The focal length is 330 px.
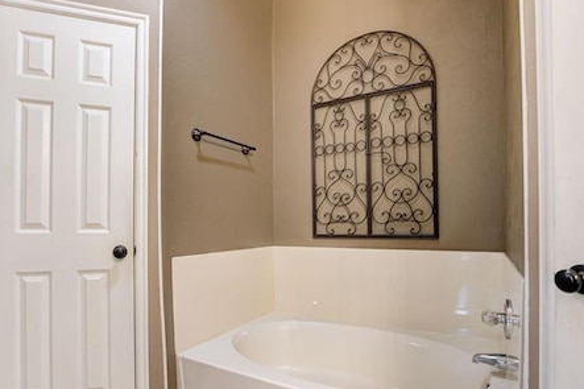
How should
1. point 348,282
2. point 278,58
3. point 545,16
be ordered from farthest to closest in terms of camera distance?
point 278,58, point 348,282, point 545,16

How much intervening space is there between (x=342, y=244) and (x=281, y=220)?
0.47 m

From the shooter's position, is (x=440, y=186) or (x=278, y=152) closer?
(x=440, y=186)

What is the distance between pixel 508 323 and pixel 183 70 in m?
1.84

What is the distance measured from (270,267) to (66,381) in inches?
51.4

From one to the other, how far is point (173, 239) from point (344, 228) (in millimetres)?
1063

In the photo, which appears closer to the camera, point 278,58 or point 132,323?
point 132,323

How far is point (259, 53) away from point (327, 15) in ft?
1.68

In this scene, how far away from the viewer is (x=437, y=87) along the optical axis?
1946 mm

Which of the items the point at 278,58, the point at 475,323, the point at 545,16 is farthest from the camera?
the point at 278,58

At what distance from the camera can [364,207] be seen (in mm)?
2085

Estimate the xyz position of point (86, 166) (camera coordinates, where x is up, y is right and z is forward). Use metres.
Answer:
(0.12, -0.92, 1.43)

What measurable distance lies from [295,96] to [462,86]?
102 cm

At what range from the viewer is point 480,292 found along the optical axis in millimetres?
1720

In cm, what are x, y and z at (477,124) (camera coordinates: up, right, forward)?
(35, 96, 184)

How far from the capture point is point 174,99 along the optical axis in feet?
5.59

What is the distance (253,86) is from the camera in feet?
7.48

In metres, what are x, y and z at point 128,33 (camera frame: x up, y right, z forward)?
(0.74, -0.77, 1.56)

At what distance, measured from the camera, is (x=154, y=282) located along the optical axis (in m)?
1.50

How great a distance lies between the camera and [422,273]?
1.86m

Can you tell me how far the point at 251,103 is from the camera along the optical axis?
224 cm

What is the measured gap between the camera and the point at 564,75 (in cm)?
81
